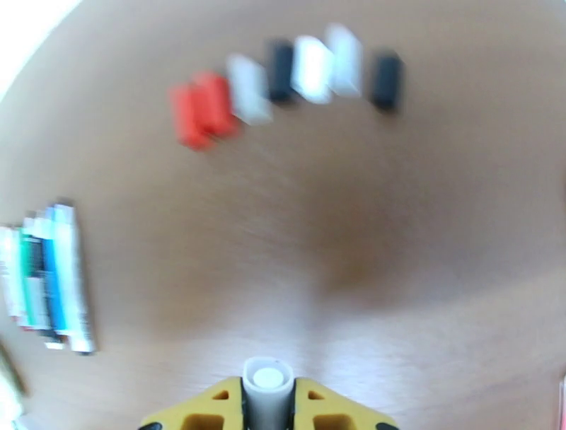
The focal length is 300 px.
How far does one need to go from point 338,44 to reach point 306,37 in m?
0.030

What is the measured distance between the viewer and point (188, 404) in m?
0.070

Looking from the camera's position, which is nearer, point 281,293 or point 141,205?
point 281,293

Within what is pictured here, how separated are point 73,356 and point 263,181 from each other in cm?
26.1

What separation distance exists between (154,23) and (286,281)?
0.240 meters

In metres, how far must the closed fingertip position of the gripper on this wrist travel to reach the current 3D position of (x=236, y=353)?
0.089

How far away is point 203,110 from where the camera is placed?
0.519 ft

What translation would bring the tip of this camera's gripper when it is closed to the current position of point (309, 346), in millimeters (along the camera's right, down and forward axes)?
(17, 13, 69)

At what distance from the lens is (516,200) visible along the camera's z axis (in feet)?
0.397

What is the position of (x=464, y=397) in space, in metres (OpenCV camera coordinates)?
(0.115, 0.098, 0.130)

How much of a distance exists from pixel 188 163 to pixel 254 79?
0.066m

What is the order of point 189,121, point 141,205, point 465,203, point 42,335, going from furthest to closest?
point 42,335
point 141,205
point 189,121
point 465,203

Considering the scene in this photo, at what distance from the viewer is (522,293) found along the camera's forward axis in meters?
0.120

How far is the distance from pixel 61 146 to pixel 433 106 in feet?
1.032

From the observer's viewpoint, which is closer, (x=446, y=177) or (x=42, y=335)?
(x=446, y=177)

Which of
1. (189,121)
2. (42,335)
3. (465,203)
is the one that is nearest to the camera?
(465,203)

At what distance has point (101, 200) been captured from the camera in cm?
20.4

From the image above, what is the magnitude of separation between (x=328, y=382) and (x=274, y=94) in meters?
0.165

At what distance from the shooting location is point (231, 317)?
172 mm

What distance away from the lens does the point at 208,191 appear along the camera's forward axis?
17.5 centimetres

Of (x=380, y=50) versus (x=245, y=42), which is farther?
(x=245, y=42)

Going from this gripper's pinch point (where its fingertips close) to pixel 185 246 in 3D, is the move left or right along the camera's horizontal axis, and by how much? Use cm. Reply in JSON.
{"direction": "left", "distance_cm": 5.8}

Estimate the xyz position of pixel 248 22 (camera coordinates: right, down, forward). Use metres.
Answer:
(-0.019, -0.148, 0.164)

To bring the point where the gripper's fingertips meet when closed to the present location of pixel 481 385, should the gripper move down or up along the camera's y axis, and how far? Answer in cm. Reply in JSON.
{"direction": "down", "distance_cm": 4.2}

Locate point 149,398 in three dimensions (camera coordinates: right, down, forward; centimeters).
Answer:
(-10.2, 13.2, 19.8)

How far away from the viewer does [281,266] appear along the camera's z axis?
0.162 m

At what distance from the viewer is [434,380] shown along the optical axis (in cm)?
13.7
